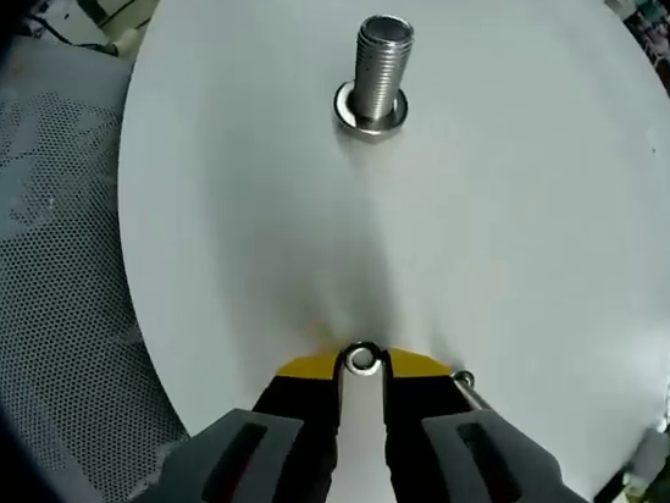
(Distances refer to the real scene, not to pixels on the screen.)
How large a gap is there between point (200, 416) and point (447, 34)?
325 millimetres

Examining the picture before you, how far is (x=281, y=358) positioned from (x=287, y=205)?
0.081 m

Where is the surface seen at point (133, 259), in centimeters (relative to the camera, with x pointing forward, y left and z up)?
(13.3, 13.4, -0.7)

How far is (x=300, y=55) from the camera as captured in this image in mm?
132

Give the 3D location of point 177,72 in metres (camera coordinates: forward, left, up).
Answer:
(0.135, 0.125, 0.134)

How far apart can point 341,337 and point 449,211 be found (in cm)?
8.8

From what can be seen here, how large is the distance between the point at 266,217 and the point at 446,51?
16.7 cm

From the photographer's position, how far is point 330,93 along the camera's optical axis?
131 mm

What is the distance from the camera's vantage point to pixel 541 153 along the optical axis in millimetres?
127

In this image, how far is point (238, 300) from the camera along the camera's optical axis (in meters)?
0.130

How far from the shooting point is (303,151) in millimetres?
131

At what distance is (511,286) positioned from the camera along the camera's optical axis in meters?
0.126

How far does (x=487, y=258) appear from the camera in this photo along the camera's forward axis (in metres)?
0.127

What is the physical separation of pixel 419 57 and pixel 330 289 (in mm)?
158

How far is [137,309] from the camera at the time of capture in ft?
0.432

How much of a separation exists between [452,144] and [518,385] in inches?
6.44

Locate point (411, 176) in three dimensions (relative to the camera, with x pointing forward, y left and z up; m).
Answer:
(0.129, -0.041, 0.040)

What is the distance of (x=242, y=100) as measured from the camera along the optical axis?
0.435ft
